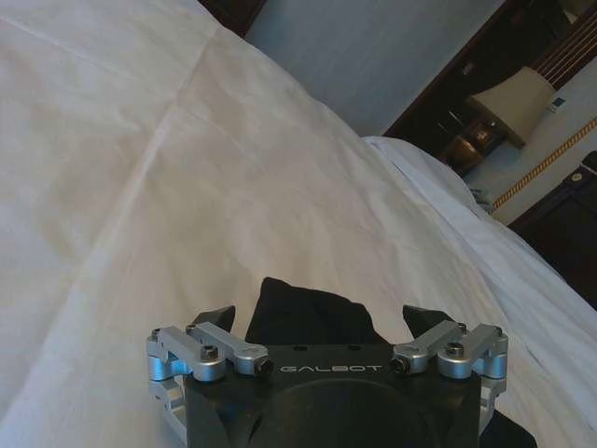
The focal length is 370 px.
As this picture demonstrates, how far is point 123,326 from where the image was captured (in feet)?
0.606

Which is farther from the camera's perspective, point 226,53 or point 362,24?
point 362,24

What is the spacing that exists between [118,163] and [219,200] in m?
0.092

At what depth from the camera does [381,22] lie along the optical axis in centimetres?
289.3

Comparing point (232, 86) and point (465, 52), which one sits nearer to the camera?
point (232, 86)

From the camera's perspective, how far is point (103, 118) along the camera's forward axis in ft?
1.011

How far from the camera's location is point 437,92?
3166 mm

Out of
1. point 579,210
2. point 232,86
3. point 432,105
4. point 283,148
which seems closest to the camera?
point 283,148

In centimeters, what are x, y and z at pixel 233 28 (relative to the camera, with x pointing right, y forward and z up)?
(-42.7, 233.3, 128.0)

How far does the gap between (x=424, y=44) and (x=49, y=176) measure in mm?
3408

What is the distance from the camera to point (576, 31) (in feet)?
7.244

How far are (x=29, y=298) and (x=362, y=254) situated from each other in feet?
1.221

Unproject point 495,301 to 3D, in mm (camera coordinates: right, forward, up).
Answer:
(433, 812, -161)

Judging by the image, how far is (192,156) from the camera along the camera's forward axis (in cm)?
35.9

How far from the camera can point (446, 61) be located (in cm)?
314.8

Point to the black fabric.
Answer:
(298, 301)

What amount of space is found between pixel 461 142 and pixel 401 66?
124.8 cm

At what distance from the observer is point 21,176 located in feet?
0.688
